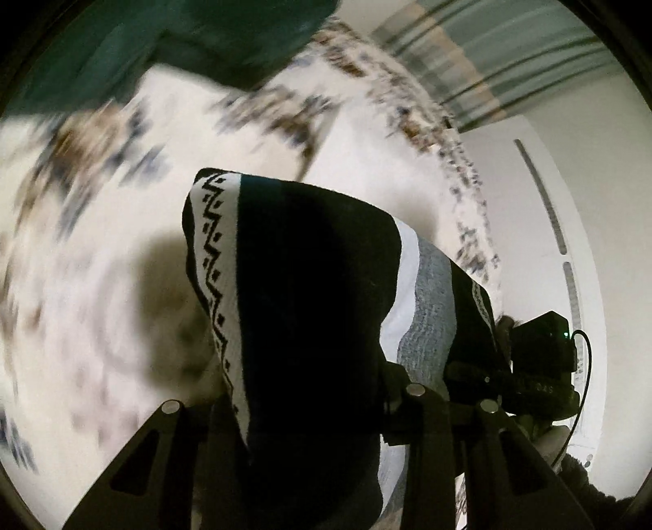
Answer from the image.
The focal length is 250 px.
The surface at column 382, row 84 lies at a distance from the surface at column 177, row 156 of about 63.1 centimeters.
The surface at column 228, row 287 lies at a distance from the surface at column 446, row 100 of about 154.9 centimeters.
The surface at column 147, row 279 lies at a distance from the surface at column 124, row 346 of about 6.3 centimeters.
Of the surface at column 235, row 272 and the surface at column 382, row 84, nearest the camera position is the surface at column 235, row 272.
